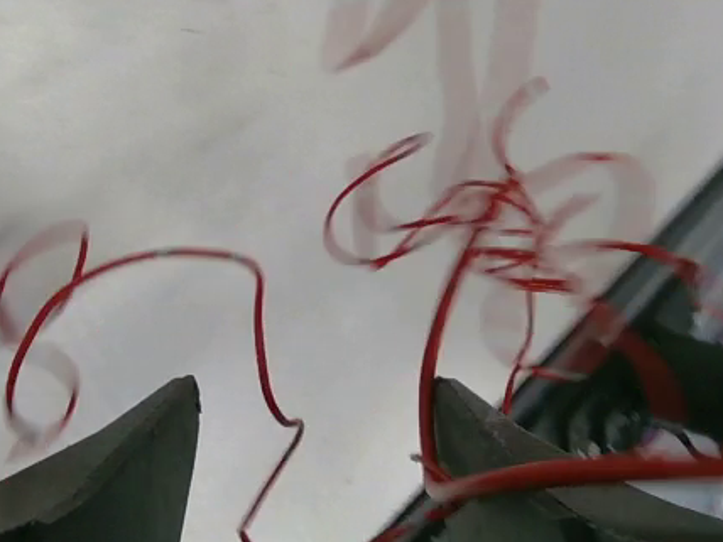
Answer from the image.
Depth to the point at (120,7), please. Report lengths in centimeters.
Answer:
The depth is 16.4 centimetres.
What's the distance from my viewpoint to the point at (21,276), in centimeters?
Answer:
It's about 15.7 centimetres away.
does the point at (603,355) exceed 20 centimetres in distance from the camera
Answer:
Yes
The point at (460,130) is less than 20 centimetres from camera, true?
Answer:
No
